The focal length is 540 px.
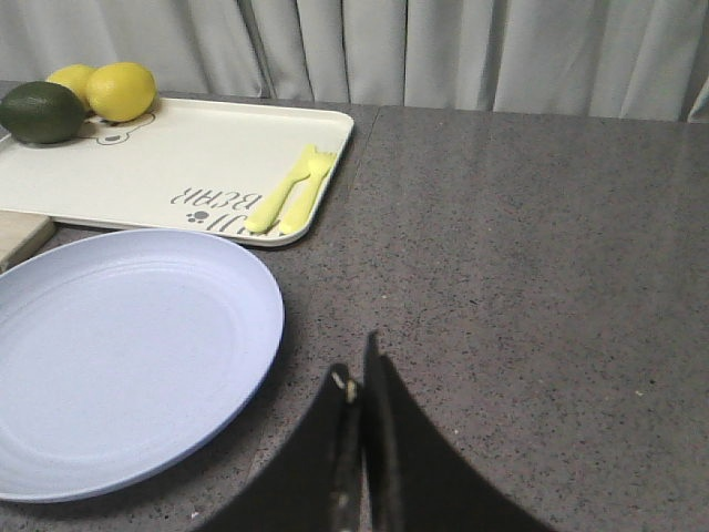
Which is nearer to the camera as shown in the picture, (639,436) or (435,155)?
(639,436)

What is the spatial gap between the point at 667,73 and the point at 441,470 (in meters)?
0.696

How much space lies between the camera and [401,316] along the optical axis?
1.328 feet

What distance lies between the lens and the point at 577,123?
2.157 feet

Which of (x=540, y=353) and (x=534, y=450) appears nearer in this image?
(x=534, y=450)

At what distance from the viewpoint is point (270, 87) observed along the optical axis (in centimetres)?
73.2

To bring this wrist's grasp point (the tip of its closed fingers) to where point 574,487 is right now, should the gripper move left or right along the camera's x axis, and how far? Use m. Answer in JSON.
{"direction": "right", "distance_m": 0.119}

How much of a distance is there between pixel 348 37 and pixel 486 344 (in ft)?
1.468

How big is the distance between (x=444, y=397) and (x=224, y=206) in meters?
0.282

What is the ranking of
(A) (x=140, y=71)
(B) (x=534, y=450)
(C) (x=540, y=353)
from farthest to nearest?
(A) (x=140, y=71) > (C) (x=540, y=353) > (B) (x=534, y=450)

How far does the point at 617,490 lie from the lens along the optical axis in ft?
0.977

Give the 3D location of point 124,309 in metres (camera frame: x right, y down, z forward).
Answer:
(-0.169, 0.042, 0.409)

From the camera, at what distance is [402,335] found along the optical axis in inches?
15.34

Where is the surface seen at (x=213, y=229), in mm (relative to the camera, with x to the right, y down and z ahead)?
(-123, -21, 488)

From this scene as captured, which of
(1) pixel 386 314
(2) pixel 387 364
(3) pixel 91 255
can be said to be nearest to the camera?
(2) pixel 387 364

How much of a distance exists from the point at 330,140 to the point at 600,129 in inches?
12.52

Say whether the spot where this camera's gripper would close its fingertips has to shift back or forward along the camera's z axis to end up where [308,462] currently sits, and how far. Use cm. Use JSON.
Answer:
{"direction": "back", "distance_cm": 4.0}

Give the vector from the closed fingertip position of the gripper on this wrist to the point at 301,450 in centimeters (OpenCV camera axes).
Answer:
(-1.0, -0.3, -3.7)

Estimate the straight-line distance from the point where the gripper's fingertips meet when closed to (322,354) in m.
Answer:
0.265

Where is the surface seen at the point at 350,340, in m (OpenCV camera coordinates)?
(0.000, 0.062, 0.386)

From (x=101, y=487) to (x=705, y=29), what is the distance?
705mm

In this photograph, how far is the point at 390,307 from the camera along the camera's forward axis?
41.2 cm

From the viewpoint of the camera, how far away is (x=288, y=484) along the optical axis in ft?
0.234

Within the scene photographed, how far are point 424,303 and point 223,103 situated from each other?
40.8cm

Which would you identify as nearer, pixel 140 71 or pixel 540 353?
pixel 540 353

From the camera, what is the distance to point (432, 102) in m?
0.701

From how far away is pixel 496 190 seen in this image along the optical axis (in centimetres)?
54.1
